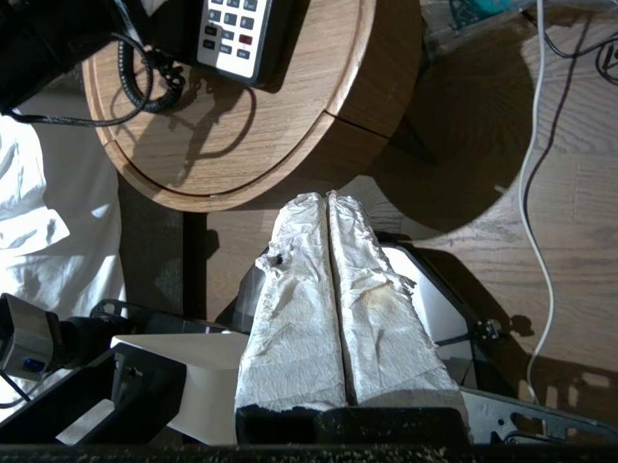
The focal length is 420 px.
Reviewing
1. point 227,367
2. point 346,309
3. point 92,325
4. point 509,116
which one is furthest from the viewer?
point 509,116

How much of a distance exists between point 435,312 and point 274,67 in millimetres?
477

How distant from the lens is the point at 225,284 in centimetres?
118.8

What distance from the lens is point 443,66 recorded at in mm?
914

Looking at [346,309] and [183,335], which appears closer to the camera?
[346,309]

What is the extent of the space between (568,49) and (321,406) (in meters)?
0.944

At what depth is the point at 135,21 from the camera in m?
0.343

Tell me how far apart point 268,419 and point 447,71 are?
0.969 m

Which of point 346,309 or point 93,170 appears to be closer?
point 346,309

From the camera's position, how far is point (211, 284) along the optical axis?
3.969 feet

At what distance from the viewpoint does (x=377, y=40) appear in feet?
1.187

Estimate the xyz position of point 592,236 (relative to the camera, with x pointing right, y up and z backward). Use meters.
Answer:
(0.526, -0.010, -0.800)

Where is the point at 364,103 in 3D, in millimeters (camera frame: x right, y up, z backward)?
(51, 120, -395)

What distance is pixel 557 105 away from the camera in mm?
809

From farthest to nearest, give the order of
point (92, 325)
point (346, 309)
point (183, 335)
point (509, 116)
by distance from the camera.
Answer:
1. point (509, 116)
2. point (92, 325)
3. point (183, 335)
4. point (346, 309)

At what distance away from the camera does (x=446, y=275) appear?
0.919 m

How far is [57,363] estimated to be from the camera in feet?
1.946

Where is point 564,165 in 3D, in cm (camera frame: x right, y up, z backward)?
(48.1, 12.4, -81.0)

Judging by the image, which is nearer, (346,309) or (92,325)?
(346,309)

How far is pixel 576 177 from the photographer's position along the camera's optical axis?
803 mm

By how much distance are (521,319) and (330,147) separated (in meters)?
0.661

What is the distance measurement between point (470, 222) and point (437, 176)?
121 millimetres
